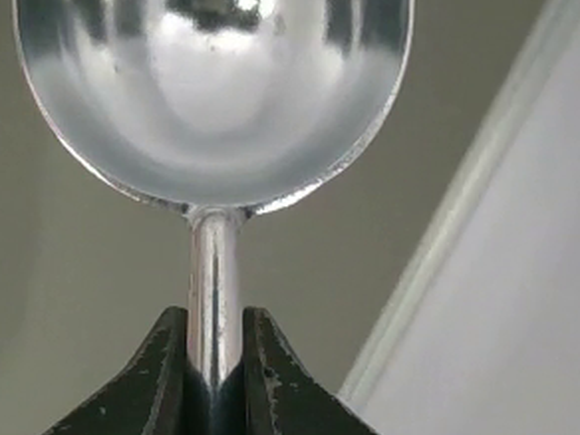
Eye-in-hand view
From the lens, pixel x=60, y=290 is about 25 cm away.
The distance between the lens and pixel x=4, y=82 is 21 cm.
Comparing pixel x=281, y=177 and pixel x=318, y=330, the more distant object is pixel x=318, y=330.
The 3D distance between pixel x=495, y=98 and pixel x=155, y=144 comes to 19 cm.
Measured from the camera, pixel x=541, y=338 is 31 cm away.
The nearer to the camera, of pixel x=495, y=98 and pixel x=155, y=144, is pixel x=155, y=144.
